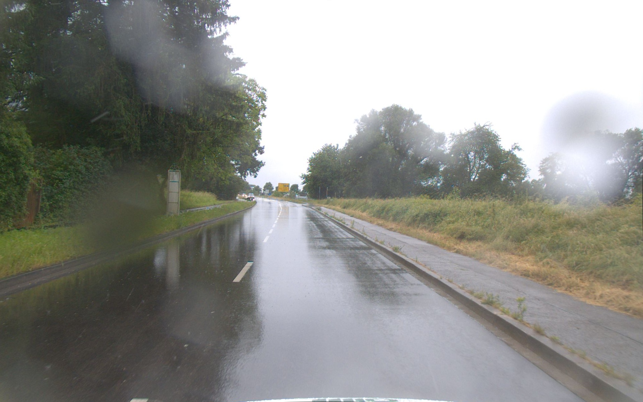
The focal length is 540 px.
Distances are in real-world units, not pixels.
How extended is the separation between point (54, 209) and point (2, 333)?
5720 millimetres

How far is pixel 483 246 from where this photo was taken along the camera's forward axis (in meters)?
15.6

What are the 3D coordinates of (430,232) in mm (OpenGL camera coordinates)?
(4267, -1343, -22149)

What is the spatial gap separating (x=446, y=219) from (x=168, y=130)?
573 inches

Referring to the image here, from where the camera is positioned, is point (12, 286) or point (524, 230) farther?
point (524, 230)

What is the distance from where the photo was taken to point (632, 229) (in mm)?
11427

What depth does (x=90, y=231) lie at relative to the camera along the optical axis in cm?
1531

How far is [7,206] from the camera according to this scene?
17486 millimetres

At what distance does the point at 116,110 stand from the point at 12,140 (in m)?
8.67

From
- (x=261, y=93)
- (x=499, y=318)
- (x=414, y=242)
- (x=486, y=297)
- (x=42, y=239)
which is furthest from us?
(x=261, y=93)

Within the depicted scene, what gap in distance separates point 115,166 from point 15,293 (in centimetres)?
1918

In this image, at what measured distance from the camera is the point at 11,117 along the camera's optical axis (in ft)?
57.6

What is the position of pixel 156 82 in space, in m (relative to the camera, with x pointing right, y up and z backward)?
(-7.87, 5.05, -24.96)

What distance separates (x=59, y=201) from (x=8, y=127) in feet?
15.4

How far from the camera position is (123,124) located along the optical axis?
24.5 meters

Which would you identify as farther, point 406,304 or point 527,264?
point 527,264

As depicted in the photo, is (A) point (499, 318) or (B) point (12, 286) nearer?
(A) point (499, 318)

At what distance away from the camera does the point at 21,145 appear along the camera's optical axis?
16.7 m

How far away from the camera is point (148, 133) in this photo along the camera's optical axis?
26.8m

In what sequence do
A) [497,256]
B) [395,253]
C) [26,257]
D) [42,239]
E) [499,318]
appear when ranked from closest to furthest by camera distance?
[499,318]
[26,257]
[42,239]
[497,256]
[395,253]

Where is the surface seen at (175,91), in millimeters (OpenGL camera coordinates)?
(-7173, 4786, -25713)

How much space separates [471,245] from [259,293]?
9014mm

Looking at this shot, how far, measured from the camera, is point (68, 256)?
11.6 meters
